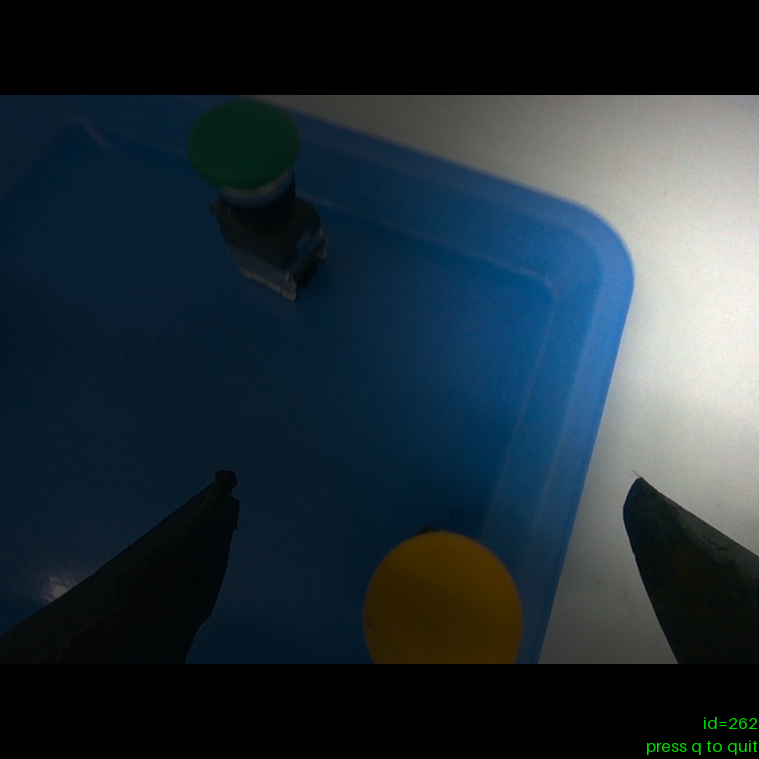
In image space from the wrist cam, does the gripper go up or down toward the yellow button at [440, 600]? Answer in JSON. {"estimate": "down"}
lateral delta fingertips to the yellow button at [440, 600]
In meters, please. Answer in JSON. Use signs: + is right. {"right_m": 0.003}
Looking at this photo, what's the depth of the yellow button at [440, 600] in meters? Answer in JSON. {"estimate_m": 0.116}
